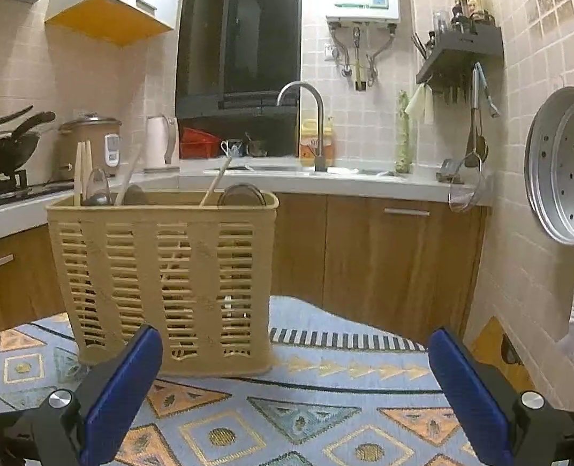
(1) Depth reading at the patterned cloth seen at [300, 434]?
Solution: 20.2 centimeters
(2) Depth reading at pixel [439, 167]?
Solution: 128.6 centimeters
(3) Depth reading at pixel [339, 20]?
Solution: 127.7 centimeters
